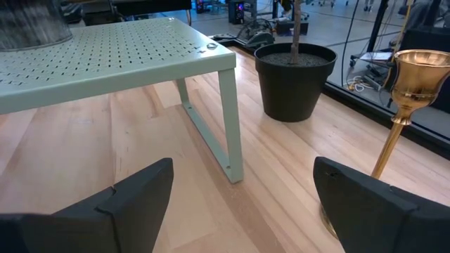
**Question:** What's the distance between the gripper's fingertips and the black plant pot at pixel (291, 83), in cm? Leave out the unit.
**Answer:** 23.5

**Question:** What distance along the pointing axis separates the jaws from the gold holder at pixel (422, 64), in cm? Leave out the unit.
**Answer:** 3.5

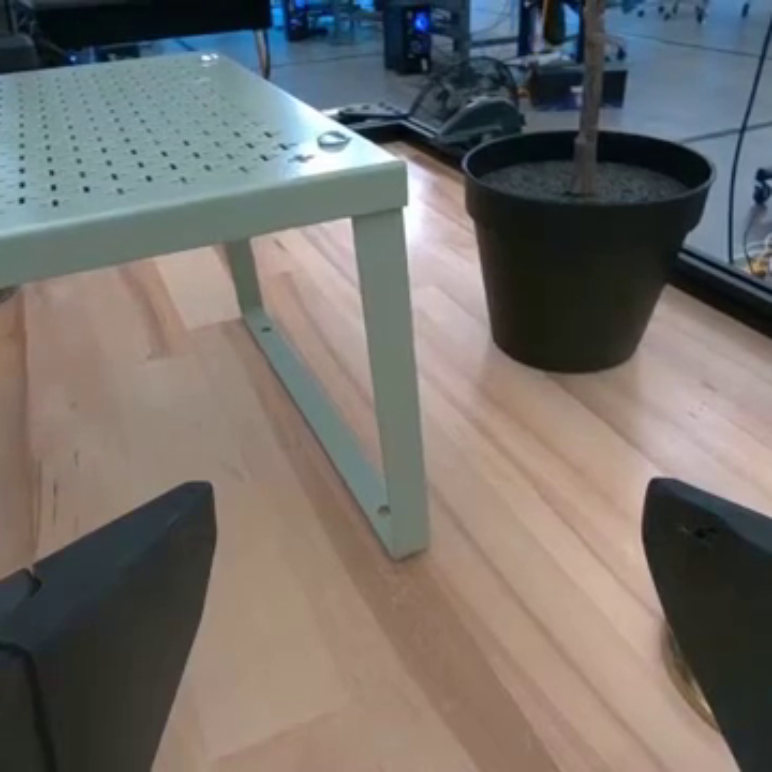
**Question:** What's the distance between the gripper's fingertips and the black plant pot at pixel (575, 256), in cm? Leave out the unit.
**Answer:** 23.5

